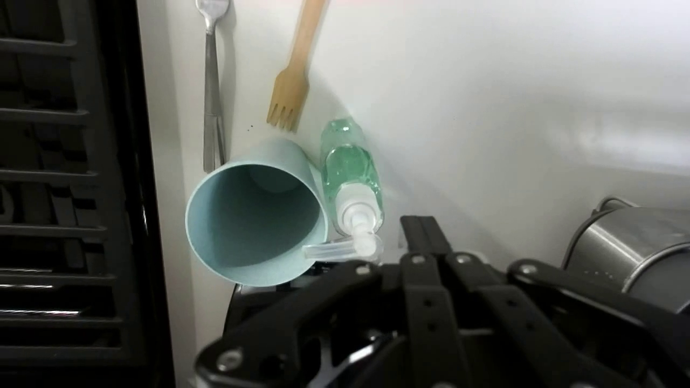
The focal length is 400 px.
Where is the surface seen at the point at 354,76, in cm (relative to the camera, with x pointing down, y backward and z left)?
(-10.4, -34.3, -0.7)

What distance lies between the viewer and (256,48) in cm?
32.9

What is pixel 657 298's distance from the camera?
0.281 meters

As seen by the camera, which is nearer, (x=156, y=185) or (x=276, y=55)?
(x=276, y=55)

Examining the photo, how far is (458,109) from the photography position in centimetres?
36.0

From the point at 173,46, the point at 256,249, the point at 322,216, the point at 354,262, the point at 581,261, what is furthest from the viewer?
the point at 581,261

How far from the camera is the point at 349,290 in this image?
0.359 ft

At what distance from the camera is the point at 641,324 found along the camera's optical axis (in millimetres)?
95

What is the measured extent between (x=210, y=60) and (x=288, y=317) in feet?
0.930

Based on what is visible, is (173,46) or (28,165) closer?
(173,46)

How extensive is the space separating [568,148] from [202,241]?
340 mm

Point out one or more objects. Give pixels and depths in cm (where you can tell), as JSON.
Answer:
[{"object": "metal fork", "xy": [211, 81], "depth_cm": 33.1}, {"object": "wooden fork", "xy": [291, 91], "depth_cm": 34.3}, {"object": "pale blue-green cup", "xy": [280, 153]}]

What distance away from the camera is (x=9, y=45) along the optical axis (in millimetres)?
287

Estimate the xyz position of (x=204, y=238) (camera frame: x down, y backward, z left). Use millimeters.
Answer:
(28, -264, 96)

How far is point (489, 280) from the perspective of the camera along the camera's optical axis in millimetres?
114

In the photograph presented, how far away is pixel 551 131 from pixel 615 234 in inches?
4.20

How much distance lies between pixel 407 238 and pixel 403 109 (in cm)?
23.2

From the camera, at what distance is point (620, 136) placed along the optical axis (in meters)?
0.379
